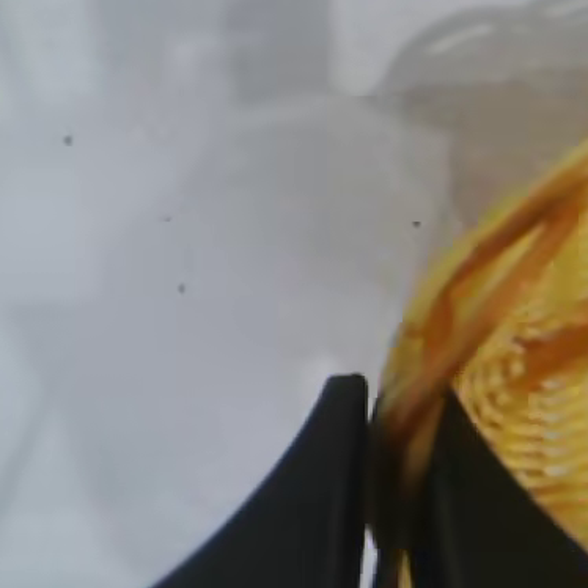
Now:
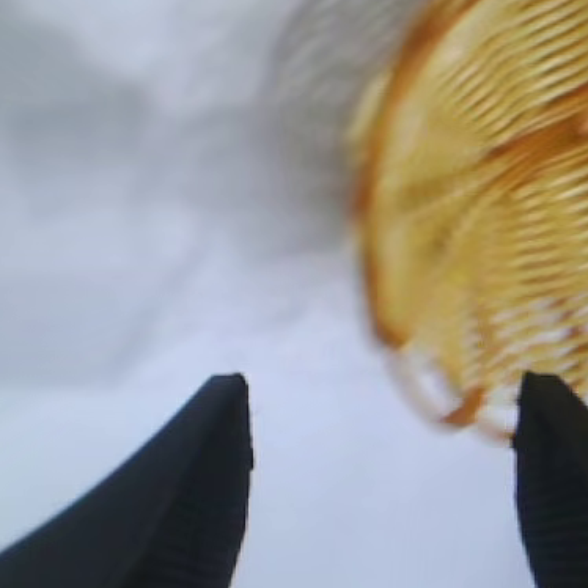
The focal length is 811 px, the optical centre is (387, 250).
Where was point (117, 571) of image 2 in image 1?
on the gripper
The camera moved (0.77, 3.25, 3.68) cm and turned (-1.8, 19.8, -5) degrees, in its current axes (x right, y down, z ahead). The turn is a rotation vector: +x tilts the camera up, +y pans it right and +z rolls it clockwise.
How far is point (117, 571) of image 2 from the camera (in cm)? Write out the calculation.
In image 1: it moves with the camera, so can't triangulate
Depth by eye ≈ 7.2 cm
